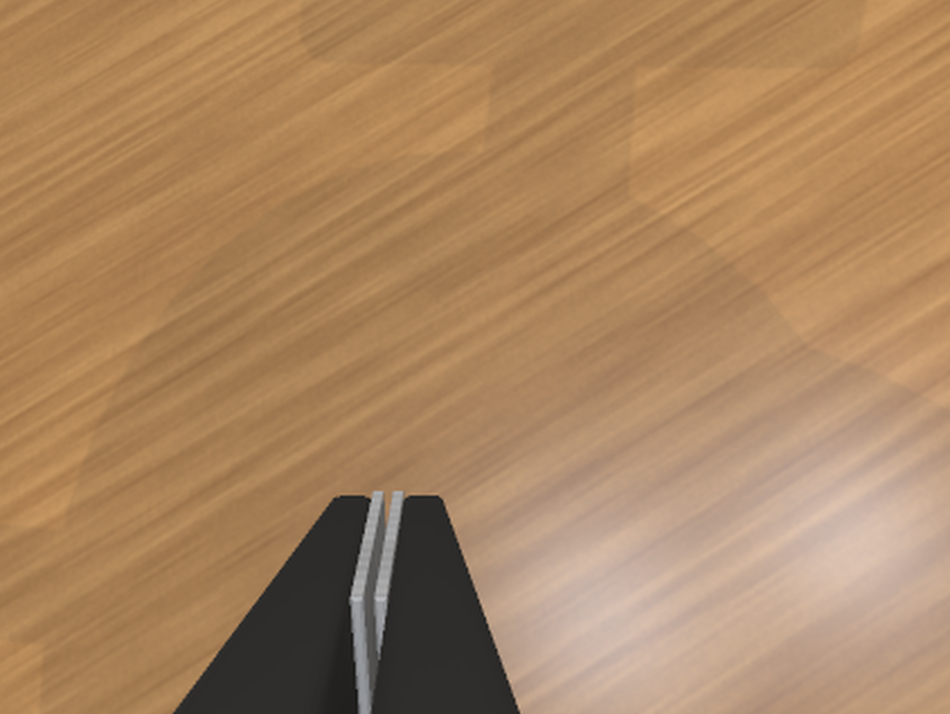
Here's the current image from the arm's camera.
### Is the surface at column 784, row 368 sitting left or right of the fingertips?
right

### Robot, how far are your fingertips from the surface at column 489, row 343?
1.0 in

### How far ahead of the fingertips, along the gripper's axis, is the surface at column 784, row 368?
0.5 in

